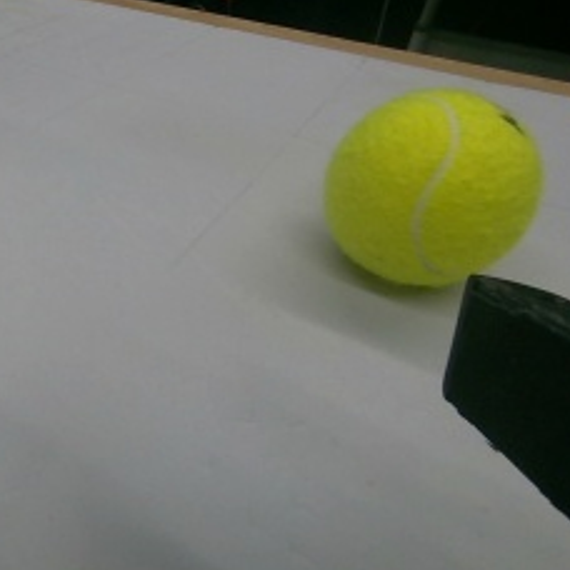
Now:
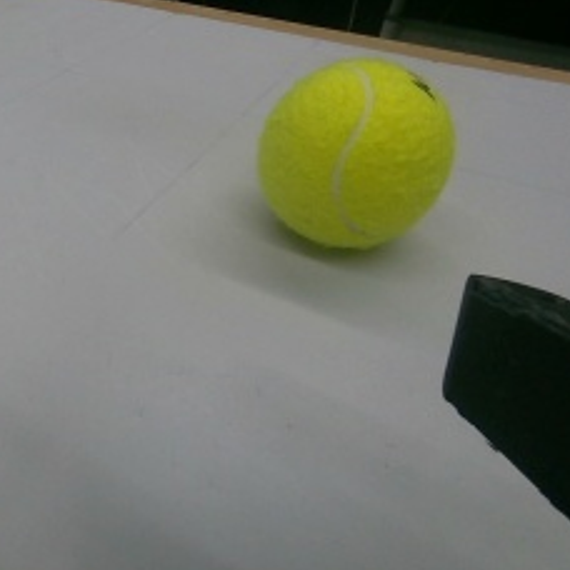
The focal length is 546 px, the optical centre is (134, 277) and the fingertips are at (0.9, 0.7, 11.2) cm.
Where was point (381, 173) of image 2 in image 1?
[466, 213]
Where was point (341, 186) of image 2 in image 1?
[421, 225]
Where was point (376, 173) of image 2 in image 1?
[461, 213]
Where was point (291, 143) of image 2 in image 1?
[366, 177]
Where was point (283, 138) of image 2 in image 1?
[358, 172]
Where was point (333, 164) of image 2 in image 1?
[414, 201]
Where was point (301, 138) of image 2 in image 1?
[378, 173]
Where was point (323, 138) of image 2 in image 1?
[404, 174]
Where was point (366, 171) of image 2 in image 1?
[450, 210]
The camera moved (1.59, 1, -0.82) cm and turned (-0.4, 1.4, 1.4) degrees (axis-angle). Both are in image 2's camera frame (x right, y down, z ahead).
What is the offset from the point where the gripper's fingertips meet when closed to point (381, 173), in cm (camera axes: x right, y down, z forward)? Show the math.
Same point in image 1: (466, 213)
Lens distortion: small
With the camera's turn undone = (466, 213) rotated by (0.4, -1.4, -1.4) degrees = (447, 202)
Disparity in x = 447 − 381 = 66 px
Pixels from centre = 447 − 134 = 313 px
Depth = (focal length × move right − pixels from centre × move ahead) ÷ disparity = (546 × 1.59 − 313 × (-0.82)) ÷ 66 = (868.14 − (-256.66)) ÷ 66 = 1124.8 ÷ 66 = 17.0 cm
Right of the camera = (x − centre x) × depth ÷ focal length = (381 − 134) × 17.0 ÷ 546 = 7.7 cm
Down from the camera = (y − centre y) × depth ÷ focal length = (173 − 277) × 17.0 ÷ 546 = -3.2 cm
From the fingertips = (right, down, depth) − fingertips = (7.7, -3.2, 17.0) − (0.9, 0.7, 11.2) = (6.8, -3.9, 5.8) cm
Would closing now pinch that exact spot? no
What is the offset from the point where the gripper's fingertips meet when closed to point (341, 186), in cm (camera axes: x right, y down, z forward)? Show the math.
Same point in image 1: (421, 225)
Lens distortion: small
With the camera's turn undone = (421, 225) rotated by (0.4, -1.4, -1.4) degrees = (403, 215)
Disparity in x = 403 − 341 = 62 px
Pixels from centre = 403 − 134 = 269 px
Depth = (focal length × move right − pixels from centre × move ahead) ÷ disparity = (546 × 1.59 − 269 × (-0.82)) ÷ 62 = (868.14 − (-220.58)) ÷ 62 = 1088.72 ÷ 62 = 17.6 cm
Right of the camera = (x − centre x) × depth ÷ focal length = (341 − 134) × 17.6 ÷ 546 = 6.7 cm
Down from the camera = (y − centre y) × depth ÷ focal length = (186 − 277) × 17.6 ÷ 546 = -2.9 cm
From the fingertips = (right, down, depth) − fingertips = (6.7, -2.9, 17.6) − (0.9, 0.7, 11.2) = (5.8, -3.6, 6.4) cm
Would closing now pinch that exact spot? no
